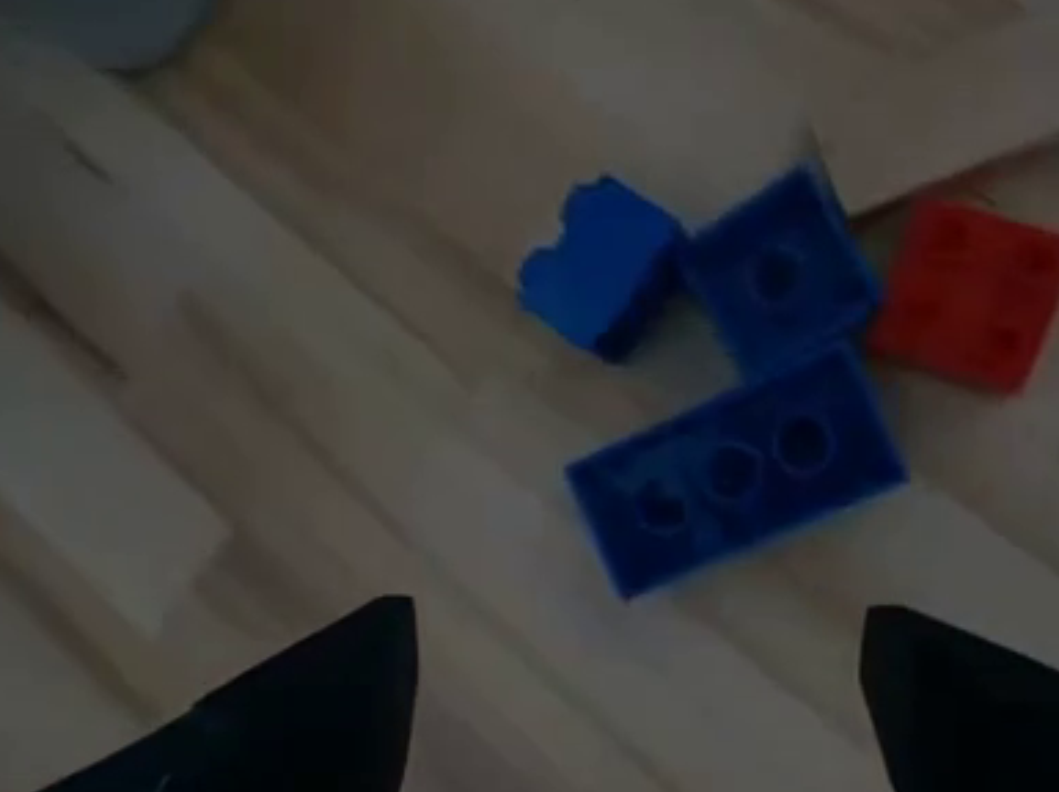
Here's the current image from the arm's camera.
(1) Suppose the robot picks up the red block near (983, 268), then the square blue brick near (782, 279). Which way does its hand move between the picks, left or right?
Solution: left
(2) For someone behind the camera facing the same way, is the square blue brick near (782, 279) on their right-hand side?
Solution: yes
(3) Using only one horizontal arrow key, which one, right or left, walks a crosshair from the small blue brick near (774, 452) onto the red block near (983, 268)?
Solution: right
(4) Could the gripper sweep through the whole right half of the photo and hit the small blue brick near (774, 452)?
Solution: yes
